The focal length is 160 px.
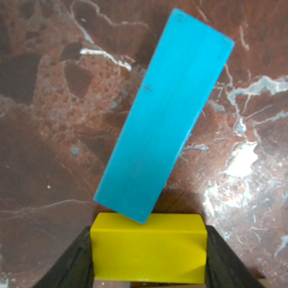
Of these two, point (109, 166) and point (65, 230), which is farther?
point (65, 230)

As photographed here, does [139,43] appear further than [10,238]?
No

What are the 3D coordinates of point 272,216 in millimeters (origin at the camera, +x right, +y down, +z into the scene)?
(77, 41, 94)

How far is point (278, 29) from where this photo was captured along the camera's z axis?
0.254 feet

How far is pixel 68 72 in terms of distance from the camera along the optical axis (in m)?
0.09

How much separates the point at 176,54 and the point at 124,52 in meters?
0.03

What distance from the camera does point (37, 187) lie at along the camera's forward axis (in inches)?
3.86

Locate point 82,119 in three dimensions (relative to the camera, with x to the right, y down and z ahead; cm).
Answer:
(-3.4, -1.2, 9.0)

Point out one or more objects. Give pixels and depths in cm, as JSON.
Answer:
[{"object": "yellow block", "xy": [147, 252], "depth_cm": 8.4}]

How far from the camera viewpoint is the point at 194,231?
0.267ft

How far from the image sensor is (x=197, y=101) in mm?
71

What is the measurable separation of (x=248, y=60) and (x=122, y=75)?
2.55 inches

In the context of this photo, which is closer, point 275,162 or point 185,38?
point 185,38

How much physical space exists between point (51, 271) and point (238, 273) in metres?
0.07

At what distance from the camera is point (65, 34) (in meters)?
0.08

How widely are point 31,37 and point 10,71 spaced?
20mm

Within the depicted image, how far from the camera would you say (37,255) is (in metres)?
0.11

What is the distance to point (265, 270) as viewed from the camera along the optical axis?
10.1 centimetres
